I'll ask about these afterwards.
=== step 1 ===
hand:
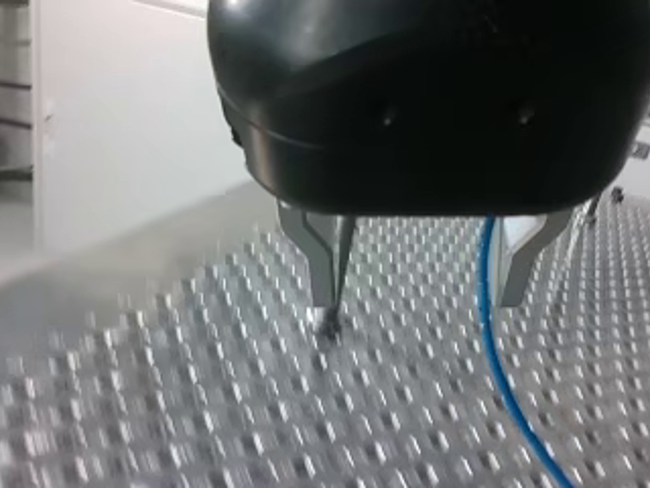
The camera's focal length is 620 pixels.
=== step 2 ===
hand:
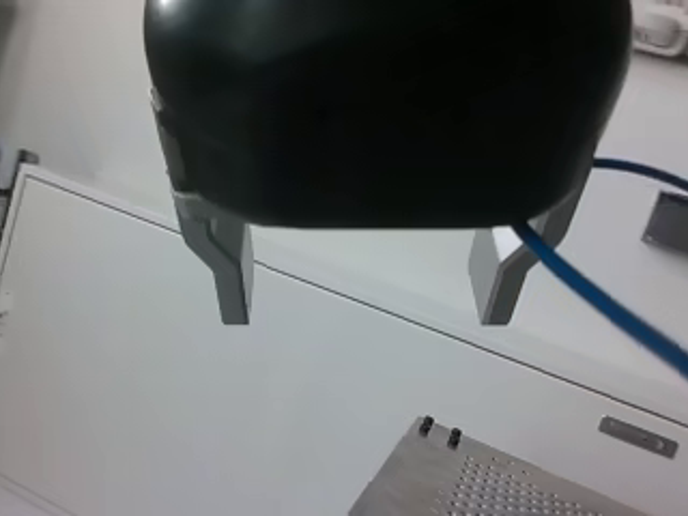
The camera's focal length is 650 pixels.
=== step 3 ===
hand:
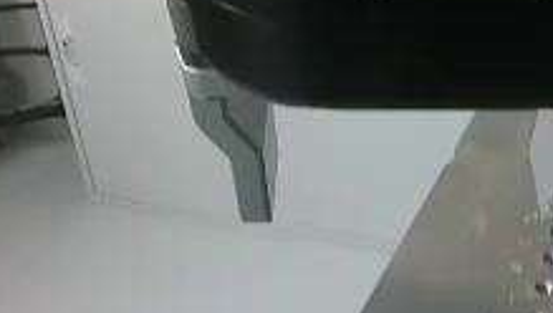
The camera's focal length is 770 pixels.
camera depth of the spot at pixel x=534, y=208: 33.6 cm.
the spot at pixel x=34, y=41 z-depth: 183.8 cm.
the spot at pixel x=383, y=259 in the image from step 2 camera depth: 142.2 cm.
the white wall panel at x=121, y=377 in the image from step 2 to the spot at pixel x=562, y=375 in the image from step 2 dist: 85.6 cm.
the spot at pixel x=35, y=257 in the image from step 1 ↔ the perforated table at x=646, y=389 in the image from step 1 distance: 165.2 cm.
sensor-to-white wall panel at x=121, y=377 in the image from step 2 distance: 133.0 cm.
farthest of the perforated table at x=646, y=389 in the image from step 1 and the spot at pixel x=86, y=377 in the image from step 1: The perforated table at x=646, y=389 in the image from step 1.
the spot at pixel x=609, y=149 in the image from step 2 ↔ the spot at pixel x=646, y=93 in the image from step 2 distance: 12.2 cm.
